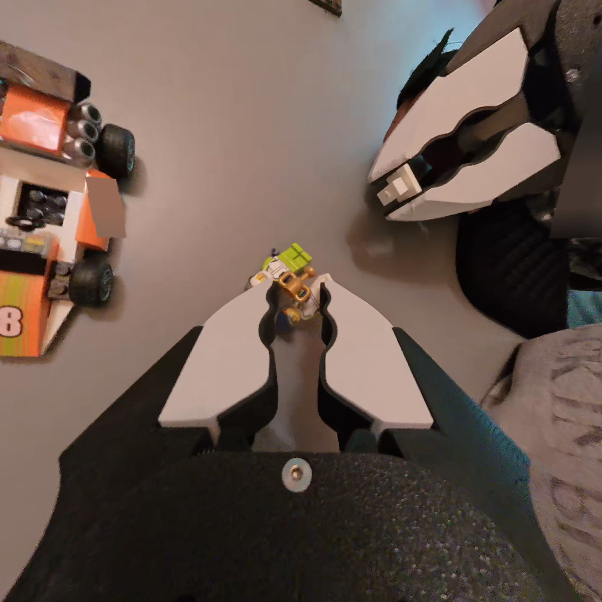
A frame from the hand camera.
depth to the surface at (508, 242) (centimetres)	24.7
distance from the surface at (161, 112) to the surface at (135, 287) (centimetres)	9.9
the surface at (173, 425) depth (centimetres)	6.1
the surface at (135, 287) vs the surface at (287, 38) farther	surface at (287, 38)
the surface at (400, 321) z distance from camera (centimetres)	20.4
